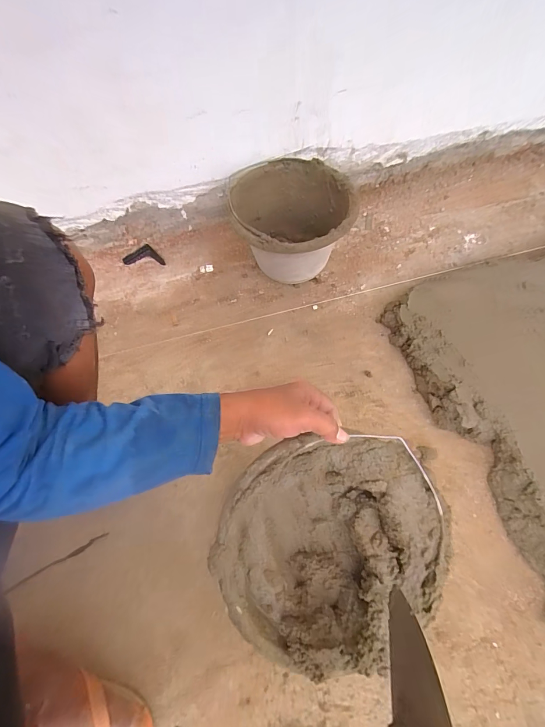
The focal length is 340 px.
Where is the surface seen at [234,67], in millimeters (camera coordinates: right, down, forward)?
(-70, -541, 625)

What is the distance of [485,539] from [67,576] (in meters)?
0.634

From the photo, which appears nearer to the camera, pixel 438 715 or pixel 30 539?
pixel 438 715

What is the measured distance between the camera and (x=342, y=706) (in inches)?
17.72

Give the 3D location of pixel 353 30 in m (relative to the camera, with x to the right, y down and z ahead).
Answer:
(0.150, -0.616, 0.632)

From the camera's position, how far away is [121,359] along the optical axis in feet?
2.375

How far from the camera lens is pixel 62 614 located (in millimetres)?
483

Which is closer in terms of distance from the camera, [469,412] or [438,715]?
[438,715]

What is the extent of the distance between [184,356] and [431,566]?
0.560m

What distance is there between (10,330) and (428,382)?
0.622 metres

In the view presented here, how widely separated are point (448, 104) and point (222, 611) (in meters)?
1.197

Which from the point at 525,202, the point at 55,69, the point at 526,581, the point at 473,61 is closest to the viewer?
the point at 526,581

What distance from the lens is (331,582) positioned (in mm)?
400

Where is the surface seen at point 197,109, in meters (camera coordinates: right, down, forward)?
(-0.152, -0.515, 0.694)

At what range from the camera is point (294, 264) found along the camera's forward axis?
2.336 feet

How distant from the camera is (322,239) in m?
0.631

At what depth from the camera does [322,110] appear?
74.6cm

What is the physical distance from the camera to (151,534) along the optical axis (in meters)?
0.551

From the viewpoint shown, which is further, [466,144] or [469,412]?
[466,144]

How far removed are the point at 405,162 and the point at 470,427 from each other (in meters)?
0.721

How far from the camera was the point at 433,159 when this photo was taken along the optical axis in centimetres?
92.8

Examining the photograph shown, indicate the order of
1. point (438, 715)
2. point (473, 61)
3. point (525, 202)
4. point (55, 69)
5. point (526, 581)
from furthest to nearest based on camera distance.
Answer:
point (525, 202), point (473, 61), point (55, 69), point (526, 581), point (438, 715)

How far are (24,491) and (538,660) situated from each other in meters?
0.665
